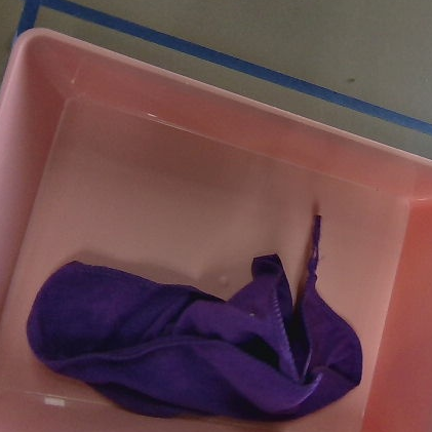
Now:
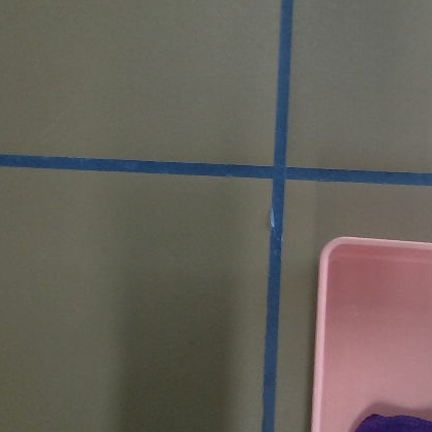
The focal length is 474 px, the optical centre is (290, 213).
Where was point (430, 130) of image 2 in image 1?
[205, 3]
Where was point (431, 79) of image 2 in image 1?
out of view
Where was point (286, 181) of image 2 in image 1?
[41, 7]
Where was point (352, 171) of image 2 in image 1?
[116, 18]
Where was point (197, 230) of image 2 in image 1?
out of view
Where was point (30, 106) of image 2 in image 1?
out of view
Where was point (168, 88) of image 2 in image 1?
out of view
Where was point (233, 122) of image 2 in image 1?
out of view
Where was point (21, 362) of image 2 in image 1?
out of view
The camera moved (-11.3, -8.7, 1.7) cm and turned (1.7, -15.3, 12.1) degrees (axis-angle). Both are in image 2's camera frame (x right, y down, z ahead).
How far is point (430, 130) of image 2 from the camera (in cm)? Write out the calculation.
Match in image 1: (205, 3)
Lens distortion: small
Corrected for the turn = (205, 3) rotated by (-1.7, 15.3, -12.1) degrees = (293, 33)
Shift in x = 293 - 430 = -137 px
Pixels from centre = 293 - 290 = 3 px
Depth = (focal length × move right - pixels from centre × move ahead) / shift = (474 × (-11.3) - 3 × 1.7) / (-137) = (-5356.2 - 5.1) / (-137) = -5361.3 / (-137) = 39.1 cm
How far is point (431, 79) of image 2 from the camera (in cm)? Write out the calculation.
Match in image 1: out of view, so can't triangulate
Estimated depth ≈ 39.2 cm
